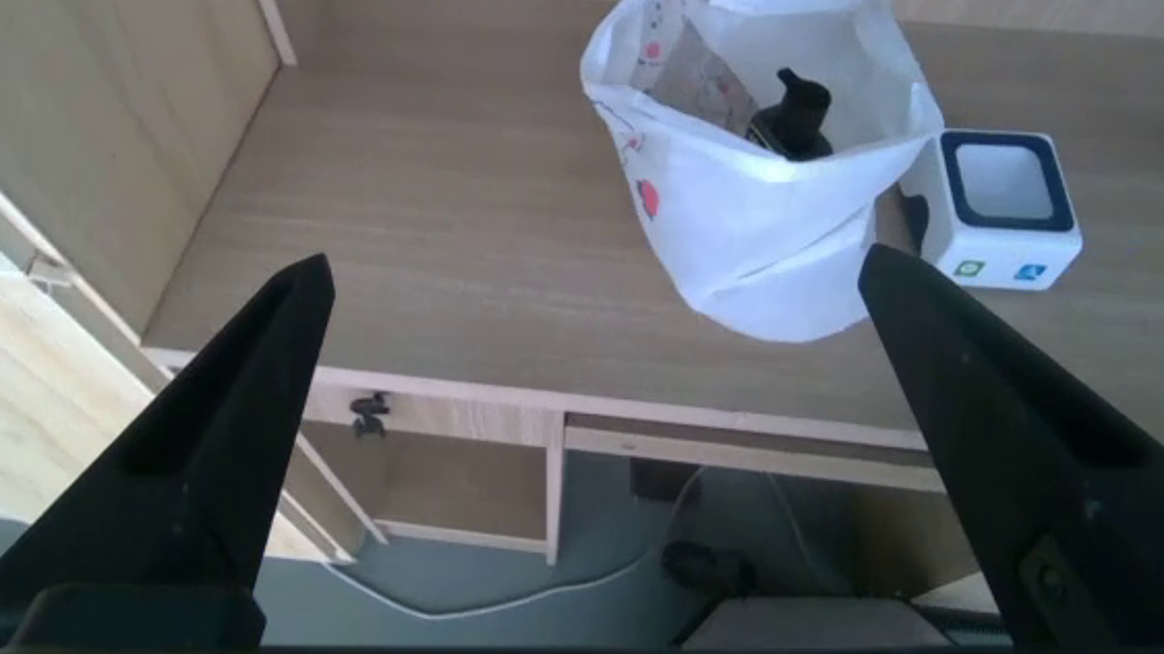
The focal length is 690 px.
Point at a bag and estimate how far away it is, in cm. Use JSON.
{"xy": [752, 3], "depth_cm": 60.9}
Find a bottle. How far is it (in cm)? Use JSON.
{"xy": [786, 125], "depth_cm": 47.2}
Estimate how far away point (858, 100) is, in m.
0.501
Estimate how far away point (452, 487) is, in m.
1.027
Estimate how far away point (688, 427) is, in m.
0.537
